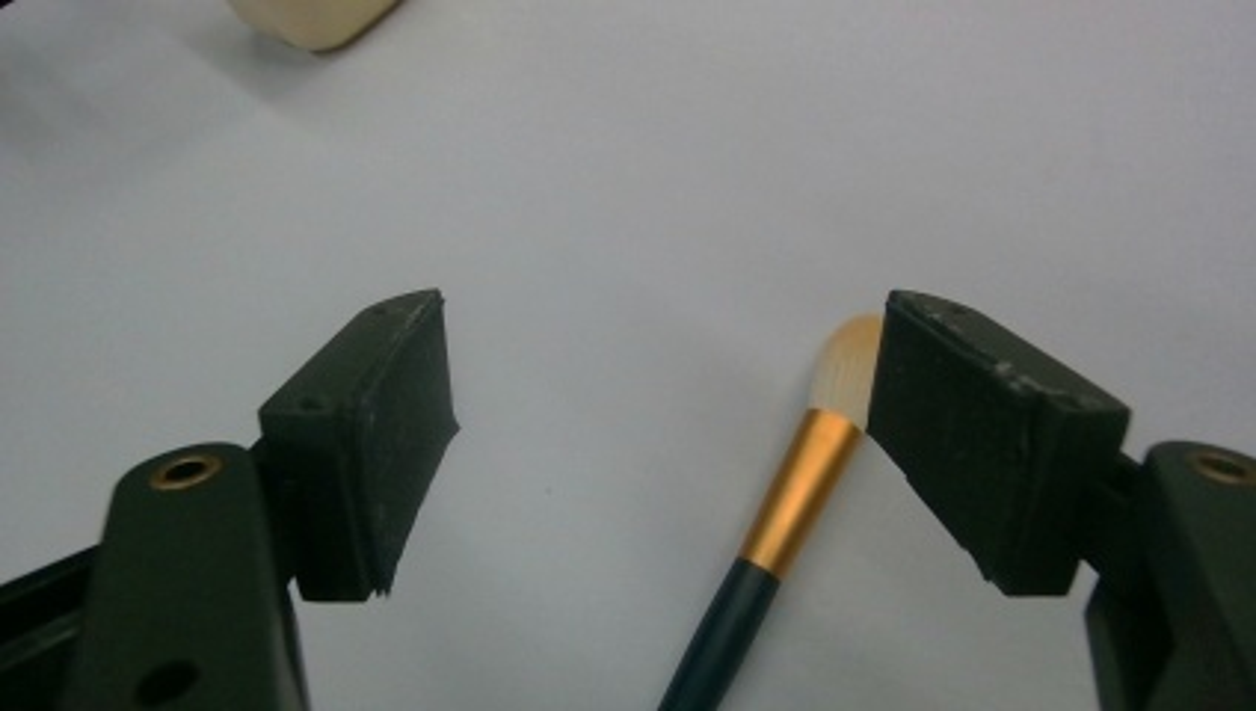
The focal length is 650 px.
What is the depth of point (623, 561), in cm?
17.0
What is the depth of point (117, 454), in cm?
22.1
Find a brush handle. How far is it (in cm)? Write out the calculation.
Location: (721, 641)
Opposite edges: (696, 631), (744, 655)
Size in pixels = sqrt((744 - 696)^2 + (655 - 631)^2) = 54 px
True size: about 1.2 cm
Distance from the camera = focal length * true size / size in pixels = 650 * 1.2 / 54 = 14.4 cm
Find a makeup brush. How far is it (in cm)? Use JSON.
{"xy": [833, 422], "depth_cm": 16.9}
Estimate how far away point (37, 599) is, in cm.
6.2
